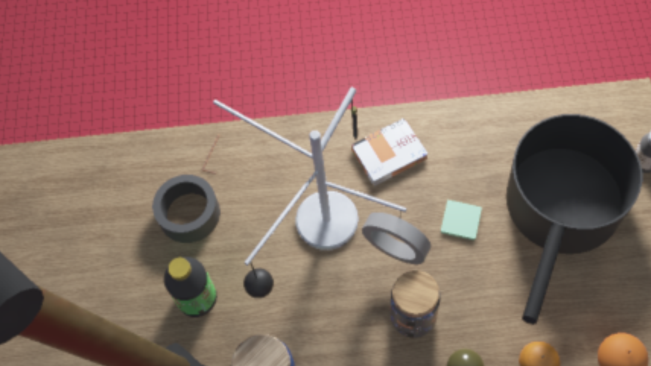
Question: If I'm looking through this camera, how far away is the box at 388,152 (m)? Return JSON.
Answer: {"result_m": 1.49}

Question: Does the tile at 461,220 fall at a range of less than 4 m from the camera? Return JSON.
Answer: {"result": true}

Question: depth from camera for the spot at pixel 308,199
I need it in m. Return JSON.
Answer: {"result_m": 1.47}

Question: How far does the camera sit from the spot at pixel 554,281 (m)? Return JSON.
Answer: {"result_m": 1.40}

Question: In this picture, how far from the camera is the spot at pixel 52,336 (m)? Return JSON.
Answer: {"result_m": 0.84}

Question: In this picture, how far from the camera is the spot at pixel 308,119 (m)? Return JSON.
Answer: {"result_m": 1.55}

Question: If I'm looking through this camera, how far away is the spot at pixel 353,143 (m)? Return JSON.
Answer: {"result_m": 1.50}

